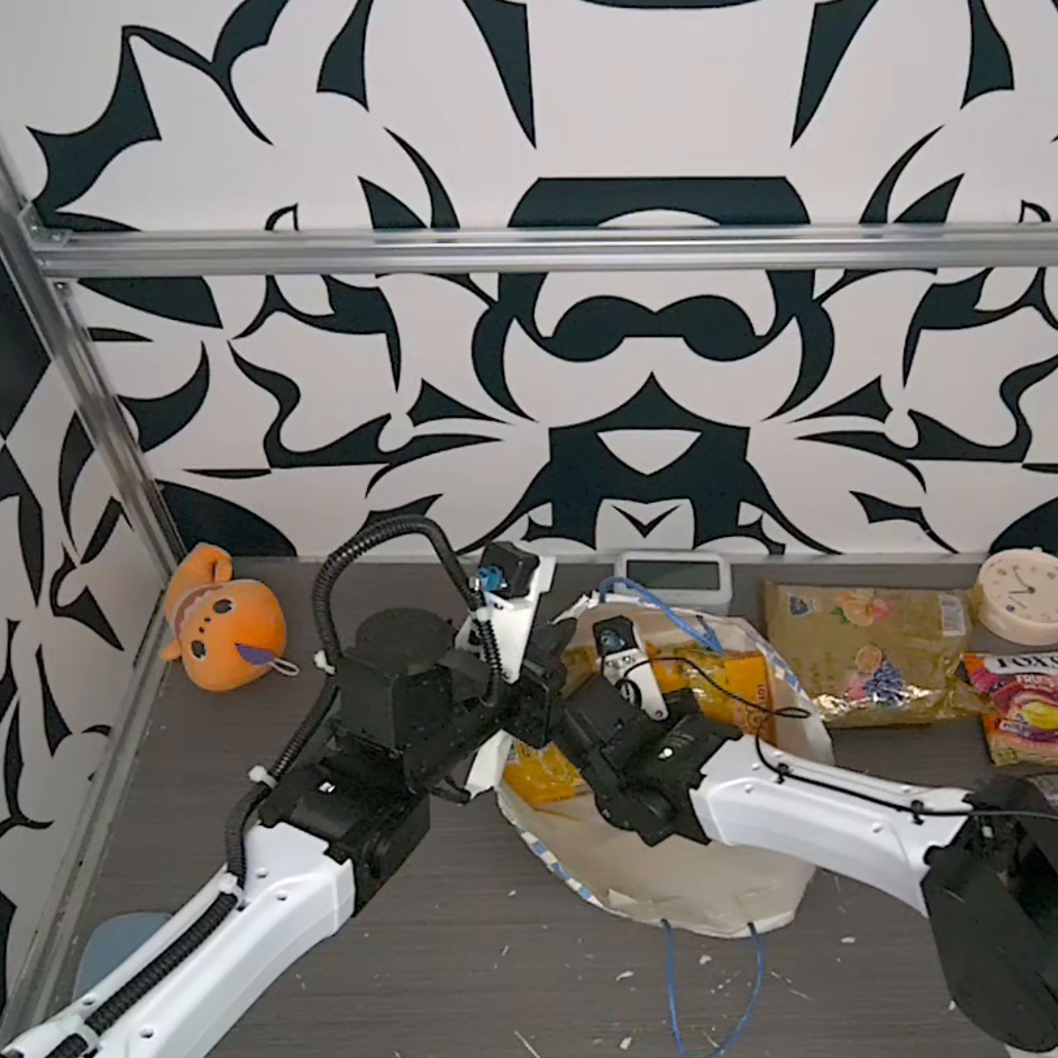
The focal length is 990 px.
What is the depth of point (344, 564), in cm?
52.1
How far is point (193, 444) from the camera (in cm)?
115.0
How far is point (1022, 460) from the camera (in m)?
1.181
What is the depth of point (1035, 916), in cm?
55.0
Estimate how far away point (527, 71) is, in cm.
84.8
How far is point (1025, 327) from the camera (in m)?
1.038
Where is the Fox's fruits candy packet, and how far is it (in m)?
(1035, 709), 1.055 m
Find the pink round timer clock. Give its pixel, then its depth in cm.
(1031, 597), 116.7 cm
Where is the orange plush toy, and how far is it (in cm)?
(243, 631), 105.0 cm
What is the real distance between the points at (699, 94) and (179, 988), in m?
0.812
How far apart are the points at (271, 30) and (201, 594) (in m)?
0.545
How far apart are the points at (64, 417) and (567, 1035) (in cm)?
82.5
